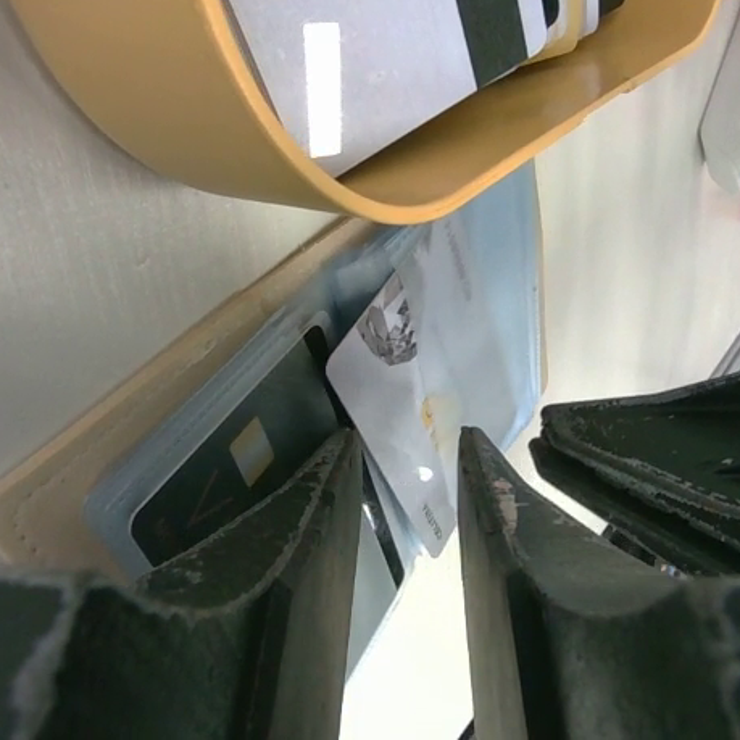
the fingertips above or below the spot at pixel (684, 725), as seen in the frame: above
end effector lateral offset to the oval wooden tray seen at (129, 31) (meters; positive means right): -0.027
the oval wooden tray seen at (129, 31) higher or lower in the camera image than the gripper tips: higher
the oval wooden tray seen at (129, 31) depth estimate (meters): 0.070
